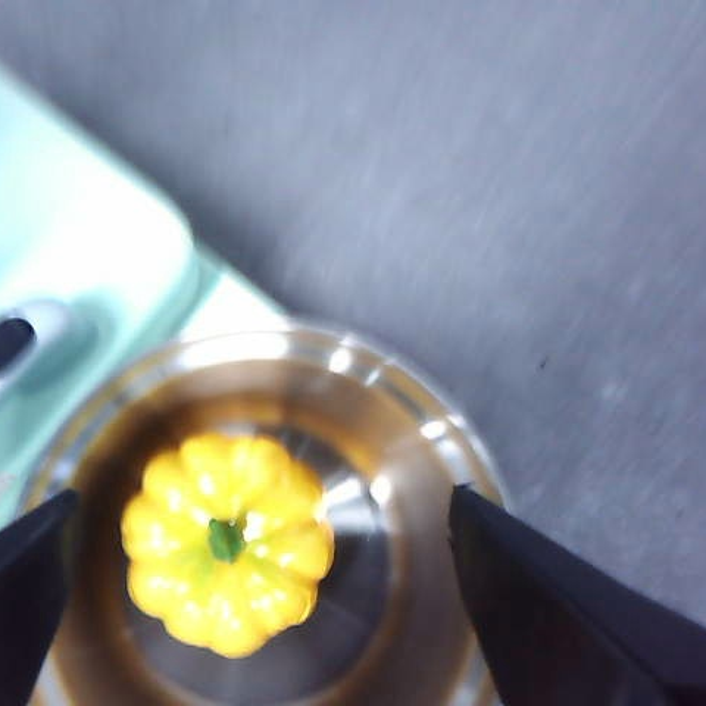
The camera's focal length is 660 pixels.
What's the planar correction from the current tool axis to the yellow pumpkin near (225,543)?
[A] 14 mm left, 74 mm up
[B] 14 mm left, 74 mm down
B
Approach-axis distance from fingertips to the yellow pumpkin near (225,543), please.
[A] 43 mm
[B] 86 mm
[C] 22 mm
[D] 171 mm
B
